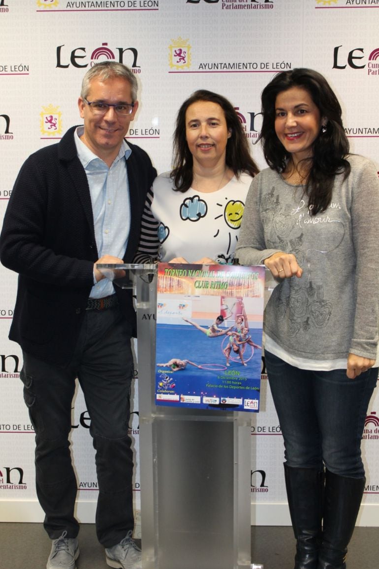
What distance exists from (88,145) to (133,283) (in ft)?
2.20

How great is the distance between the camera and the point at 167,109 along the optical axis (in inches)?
92.8

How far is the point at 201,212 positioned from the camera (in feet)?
5.91

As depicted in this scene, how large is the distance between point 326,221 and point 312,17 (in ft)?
3.96

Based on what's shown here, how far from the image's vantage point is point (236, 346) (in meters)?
1.39

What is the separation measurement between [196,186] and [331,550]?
51.1 inches

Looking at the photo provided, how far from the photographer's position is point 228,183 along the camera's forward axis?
73.3 inches

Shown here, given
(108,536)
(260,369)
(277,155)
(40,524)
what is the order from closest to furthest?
1. (260,369)
2. (277,155)
3. (108,536)
4. (40,524)

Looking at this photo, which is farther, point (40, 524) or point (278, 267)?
point (40, 524)

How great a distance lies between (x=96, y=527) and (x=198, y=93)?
172cm

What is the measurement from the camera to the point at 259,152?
2432 millimetres

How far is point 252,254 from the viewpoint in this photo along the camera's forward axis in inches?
62.8

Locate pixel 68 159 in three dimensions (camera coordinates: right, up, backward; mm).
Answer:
(-427, 439, -1831)

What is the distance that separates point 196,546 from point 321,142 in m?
1.31

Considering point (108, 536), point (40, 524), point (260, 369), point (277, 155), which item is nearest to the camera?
point (260, 369)

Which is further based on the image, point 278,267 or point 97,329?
point 97,329

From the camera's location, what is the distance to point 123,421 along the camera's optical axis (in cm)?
199

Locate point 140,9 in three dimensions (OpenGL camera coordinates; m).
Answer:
(-0.21, 1.20, -2.27)

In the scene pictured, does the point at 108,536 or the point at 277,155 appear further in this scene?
the point at 108,536

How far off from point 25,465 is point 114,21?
6.92 feet

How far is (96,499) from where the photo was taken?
256 cm

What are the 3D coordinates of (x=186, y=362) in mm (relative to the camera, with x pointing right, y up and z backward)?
(-7, -213, -1414)

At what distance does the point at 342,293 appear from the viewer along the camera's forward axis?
1531 mm
